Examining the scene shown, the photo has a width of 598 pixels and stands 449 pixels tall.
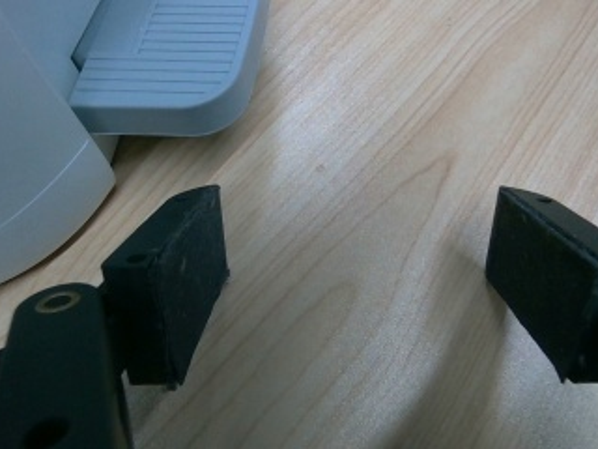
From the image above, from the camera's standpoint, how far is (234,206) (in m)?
0.114

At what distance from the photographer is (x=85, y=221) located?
10.8cm

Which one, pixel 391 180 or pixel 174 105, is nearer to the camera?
pixel 174 105

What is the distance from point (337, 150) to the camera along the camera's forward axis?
12.1 centimetres

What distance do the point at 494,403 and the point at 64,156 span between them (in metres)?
0.111

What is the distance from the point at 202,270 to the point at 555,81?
0.129m

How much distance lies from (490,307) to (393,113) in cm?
6.5

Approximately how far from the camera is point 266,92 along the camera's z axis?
132 mm

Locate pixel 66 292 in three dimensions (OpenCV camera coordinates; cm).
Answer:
(-3.8, 1.1, 6.9)

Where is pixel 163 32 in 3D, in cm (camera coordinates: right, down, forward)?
(-3.3, -4.7, 10.2)

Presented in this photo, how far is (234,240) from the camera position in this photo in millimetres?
110

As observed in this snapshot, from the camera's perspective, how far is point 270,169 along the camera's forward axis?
119mm

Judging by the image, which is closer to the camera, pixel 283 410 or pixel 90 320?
pixel 90 320

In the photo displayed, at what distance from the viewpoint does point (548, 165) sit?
0.378 feet

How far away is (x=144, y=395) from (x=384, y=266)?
0.064 meters

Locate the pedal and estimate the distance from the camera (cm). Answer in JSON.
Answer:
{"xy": [167, 64], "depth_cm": 9.8}

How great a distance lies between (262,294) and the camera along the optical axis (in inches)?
4.07

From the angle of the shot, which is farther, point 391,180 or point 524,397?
point 391,180
